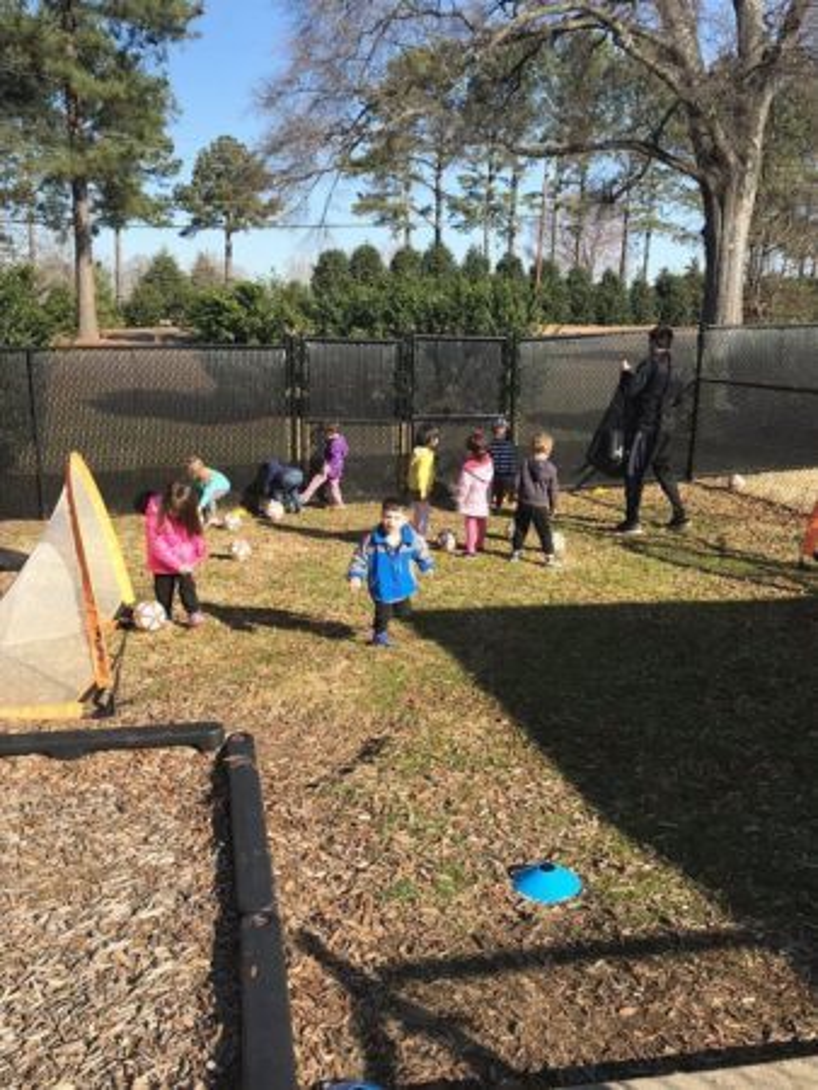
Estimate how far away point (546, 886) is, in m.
4.039
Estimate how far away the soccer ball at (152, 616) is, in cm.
725.8
